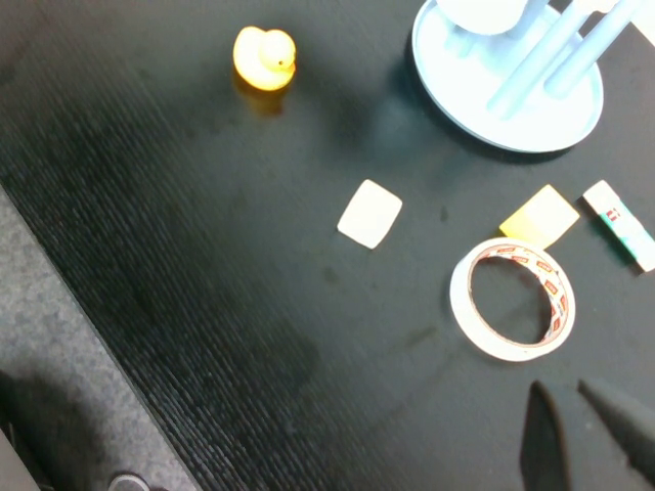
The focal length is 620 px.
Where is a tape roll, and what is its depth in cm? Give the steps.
Position in the image: (512, 297)
Endpoints: (467, 254), (558, 346)
Apparent size = √((558 − 467)² + (346 − 254)²) = 129 px
Physical size ≈ 9.3 cm
Depth = focal length × physical size / apparent size = 620 × 9.3 / 129 = 44.7 cm
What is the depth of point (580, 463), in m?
0.085
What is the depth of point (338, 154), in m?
0.499
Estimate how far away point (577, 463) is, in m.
0.085
